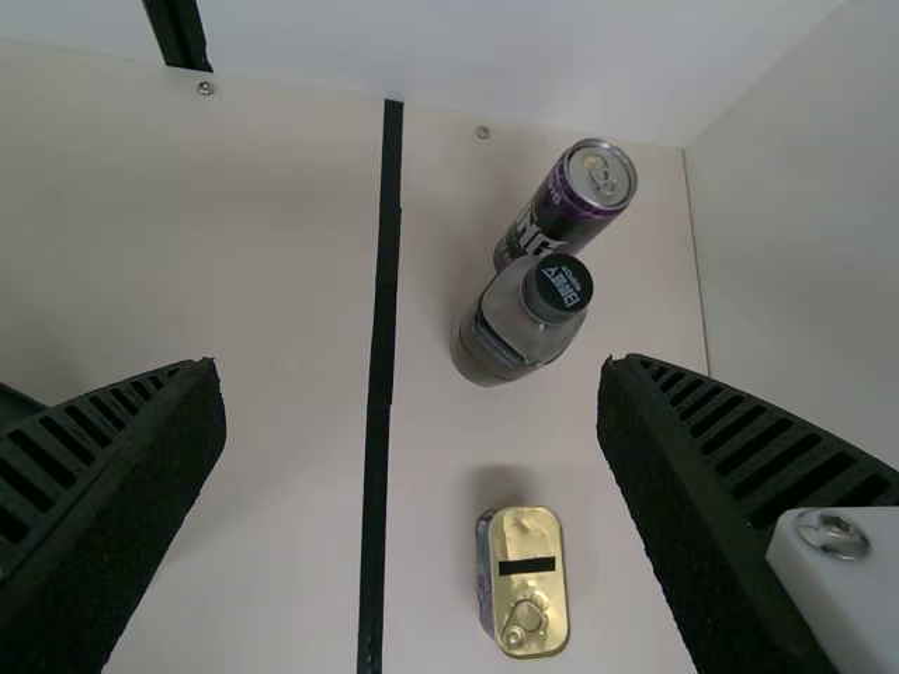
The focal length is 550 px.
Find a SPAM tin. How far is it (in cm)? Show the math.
Location: (527, 584)
Edges: (480, 585), (565, 579)
Apparent size = √((565 − 480)² + (585 − 579)²) = 85 px
Physical size ≈ 6.2 cm
Distance = focal length × physical size ÷ apparent size = 550 × 6.2 ÷ 85 = 40.1 cm
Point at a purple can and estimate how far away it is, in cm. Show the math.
Location: (571, 202)
Edges: (535, 193), (594, 236)
Apparent size = √((594 − 535)² + (236 − 193)²) = 73 px
Physical size ≈ 5.2 cm
Distance = focal length × physical size ÷ apparent size = 550 × 5.2 ÷ 73 = 39.2 cm
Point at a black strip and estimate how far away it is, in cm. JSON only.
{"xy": [379, 365], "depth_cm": 45.4}
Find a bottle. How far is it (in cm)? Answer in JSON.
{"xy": [519, 322], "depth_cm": 34.7}
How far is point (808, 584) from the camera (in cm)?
5.6
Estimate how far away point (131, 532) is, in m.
0.08
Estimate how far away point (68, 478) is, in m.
0.07
